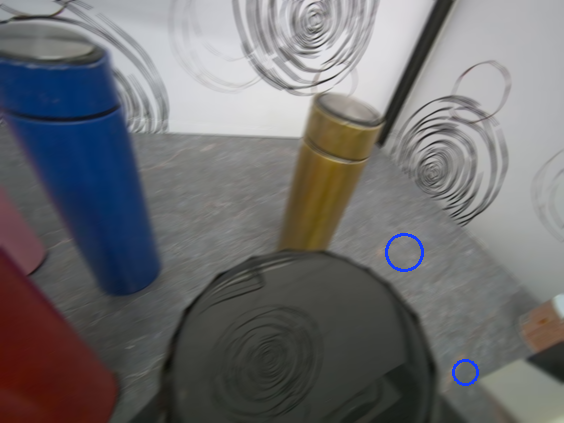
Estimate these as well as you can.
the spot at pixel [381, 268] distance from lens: 372 millimeters.
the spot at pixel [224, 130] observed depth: 607 millimeters.
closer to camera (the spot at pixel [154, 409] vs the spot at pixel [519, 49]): The spot at pixel [154, 409].
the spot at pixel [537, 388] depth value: 76 millimeters.
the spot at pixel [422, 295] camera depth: 347 millimeters.
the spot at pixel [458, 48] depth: 537 millimeters.
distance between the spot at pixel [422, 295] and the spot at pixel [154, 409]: 386 millimeters.
